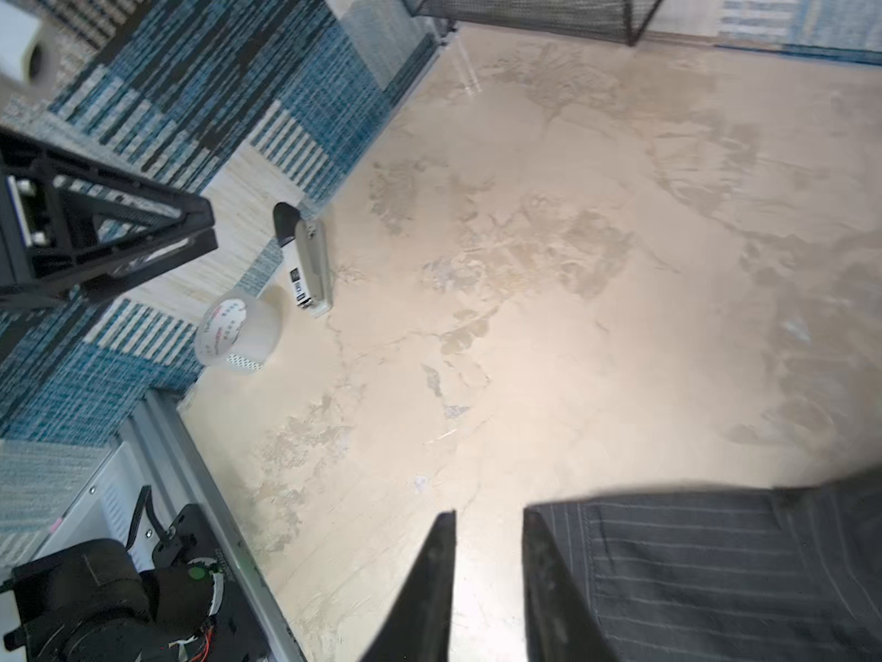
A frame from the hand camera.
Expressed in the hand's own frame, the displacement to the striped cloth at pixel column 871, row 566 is 22.4 cm right, 12.6 cm down and 7.0 cm forward.
